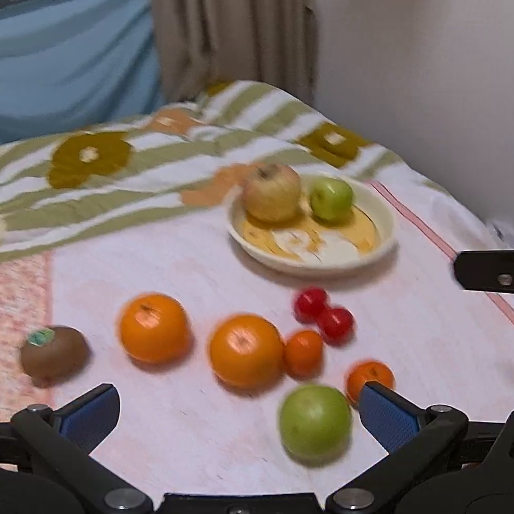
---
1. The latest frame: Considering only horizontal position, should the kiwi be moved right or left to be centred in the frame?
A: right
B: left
A
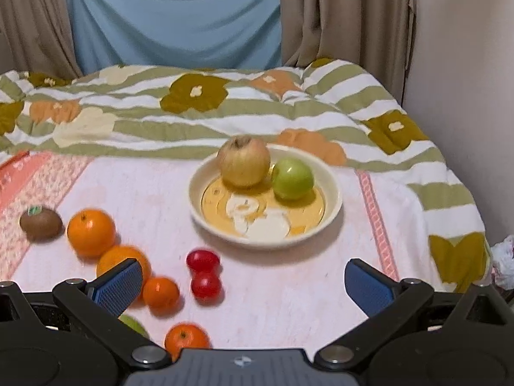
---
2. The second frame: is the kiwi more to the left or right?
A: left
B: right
A
